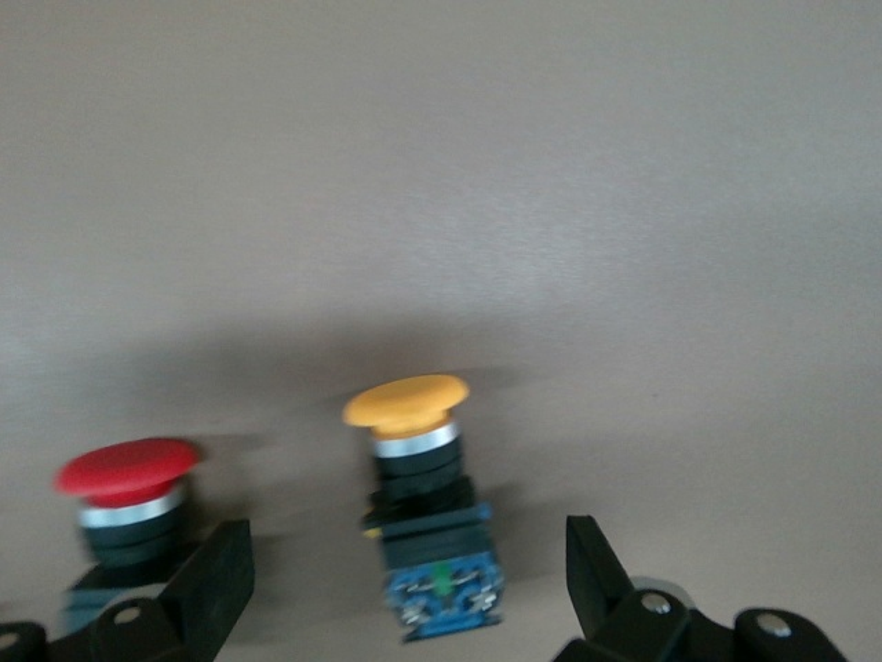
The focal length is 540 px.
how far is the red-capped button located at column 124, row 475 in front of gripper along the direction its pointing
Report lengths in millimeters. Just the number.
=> 8
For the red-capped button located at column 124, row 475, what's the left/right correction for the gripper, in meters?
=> left by 0.091
